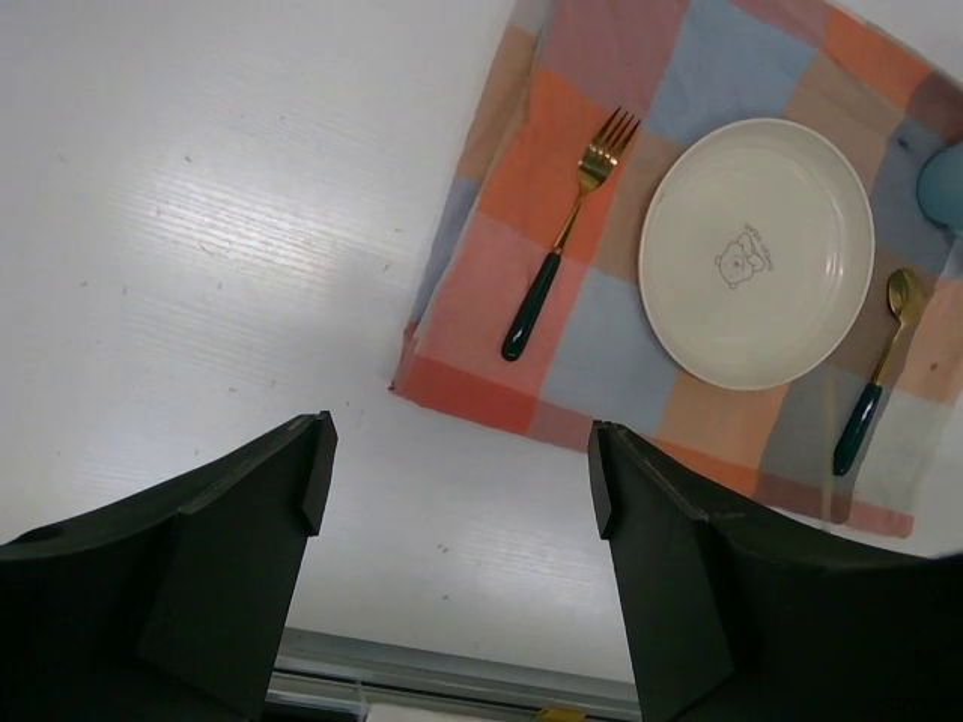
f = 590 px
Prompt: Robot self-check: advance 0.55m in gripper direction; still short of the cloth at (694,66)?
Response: No

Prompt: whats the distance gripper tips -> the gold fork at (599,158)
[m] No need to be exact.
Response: 0.32m

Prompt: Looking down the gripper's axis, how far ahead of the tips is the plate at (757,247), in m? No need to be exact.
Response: 0.28m

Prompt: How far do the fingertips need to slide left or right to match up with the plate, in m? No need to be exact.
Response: 0.22m right

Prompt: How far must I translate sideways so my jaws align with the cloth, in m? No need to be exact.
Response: 0.15m right

